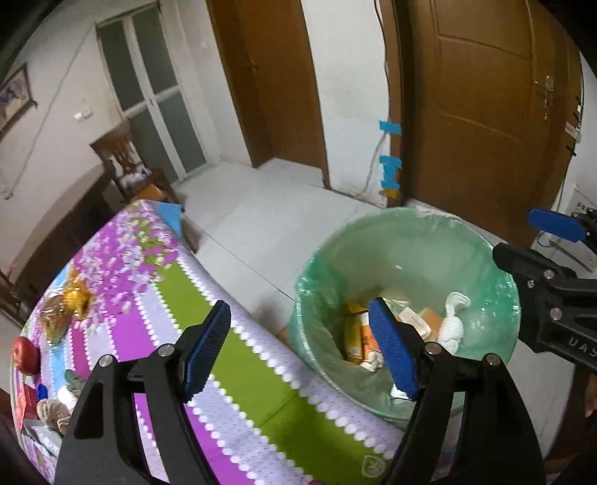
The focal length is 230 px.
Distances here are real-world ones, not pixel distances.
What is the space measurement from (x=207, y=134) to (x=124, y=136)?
0.940 metres

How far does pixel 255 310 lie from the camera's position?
3.444ft

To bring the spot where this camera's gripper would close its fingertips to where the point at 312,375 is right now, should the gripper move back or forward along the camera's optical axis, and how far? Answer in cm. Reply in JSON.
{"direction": "forward", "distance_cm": 2.3}

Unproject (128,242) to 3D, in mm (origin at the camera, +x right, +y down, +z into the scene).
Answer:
(-315, -9, 333)

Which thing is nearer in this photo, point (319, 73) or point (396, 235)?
point (396, 235)

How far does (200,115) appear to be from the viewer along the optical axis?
1.925 meters

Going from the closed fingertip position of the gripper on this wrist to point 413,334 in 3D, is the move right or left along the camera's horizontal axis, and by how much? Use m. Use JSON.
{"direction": "right", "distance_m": 0.047}

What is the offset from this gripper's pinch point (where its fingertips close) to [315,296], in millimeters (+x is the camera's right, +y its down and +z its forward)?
(15, 15, 99)

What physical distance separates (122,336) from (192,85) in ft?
7.993

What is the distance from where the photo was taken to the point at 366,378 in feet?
0.726

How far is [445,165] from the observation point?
1.076m

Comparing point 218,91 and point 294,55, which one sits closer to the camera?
point 294,55

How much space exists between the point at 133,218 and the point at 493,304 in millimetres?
635

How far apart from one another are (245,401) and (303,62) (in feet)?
5.659

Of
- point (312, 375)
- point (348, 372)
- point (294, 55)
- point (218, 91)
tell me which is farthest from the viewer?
point (218, 91)

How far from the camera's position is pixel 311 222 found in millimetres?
1406

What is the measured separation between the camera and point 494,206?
3.179 feet

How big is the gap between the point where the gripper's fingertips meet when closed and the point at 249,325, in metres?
0.085

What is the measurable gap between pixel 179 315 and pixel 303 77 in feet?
5.452

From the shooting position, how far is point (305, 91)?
1.368m

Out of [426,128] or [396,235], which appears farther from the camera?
[426,128]

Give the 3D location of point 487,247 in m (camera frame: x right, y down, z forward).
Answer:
(0.228, 0.001, 0.212)

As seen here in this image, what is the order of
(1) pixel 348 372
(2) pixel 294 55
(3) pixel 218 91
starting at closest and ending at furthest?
(1) pixel 348 372
(2) pixel 294 55
(3) pixel 218 91

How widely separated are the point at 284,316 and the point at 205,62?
217.5cm

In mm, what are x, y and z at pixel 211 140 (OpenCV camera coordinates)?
(-975, -1166, 2177)

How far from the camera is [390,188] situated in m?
1.227

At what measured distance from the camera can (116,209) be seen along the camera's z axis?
1624 mm
